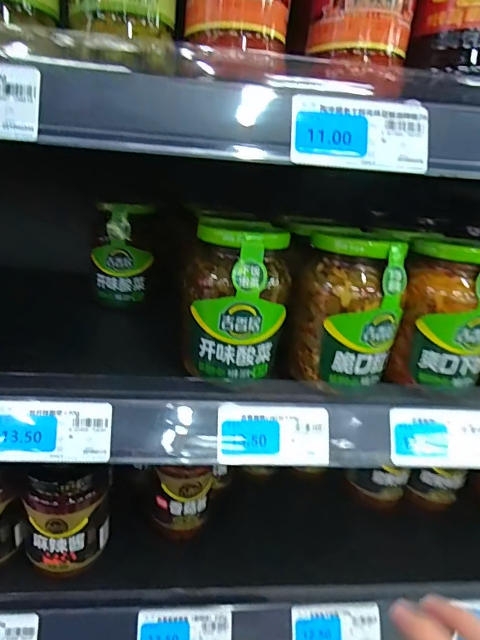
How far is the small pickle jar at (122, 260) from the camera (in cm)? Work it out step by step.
Opposite edges: (123, 203), (121, 307)
Real span: about 11.6 cm
Apparent span = sqrt((123 - 121)^2 + (307 - 203)^2) = 104 px
Focal length: about 420 px
Distance from the camera = focal length * real span / apparent span = 420 * 11.6 / 104 = 46.8 cm
